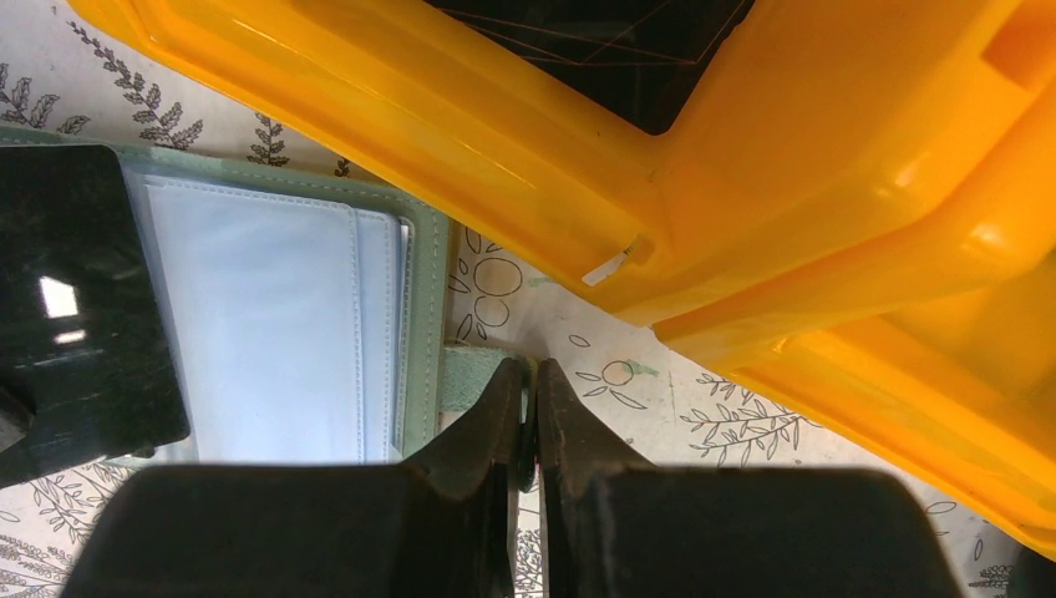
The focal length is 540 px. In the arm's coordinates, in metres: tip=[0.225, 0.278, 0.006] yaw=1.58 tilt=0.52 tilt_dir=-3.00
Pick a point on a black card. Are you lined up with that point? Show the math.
Black card: pixel (86, 361)
Spot straight below the gripper: (530, 371)
Gap right in the picture ≈ -0.112 m
Gap up in the picture ≈ 0.009 m
Picture right, in the arm's axes = (cos(yaw), sin(yaw)) = (cos(1.58), sin(1.58)) = (-0.009, 1.000)
Picture up, in the arm's axes = (-sin(yaw), cos(yaw)) = (-1.000, -0.009)
Move = gap right × picture right + gap up × picture up = -0.112 × (-0.009, 1.000) + 0.009 × (-1.000, -0.009) = (-0.008, -0.112) m
New position = tip + move = (0.225, 0.278) + (-0.008, -0.112) = (0.217, 0.166) m
Distance to move = √((-0.008)² + (-0.112)²) = 0.112 m
Lined up (within 0.02 m)? 0.112 ≥ 0.02, so no
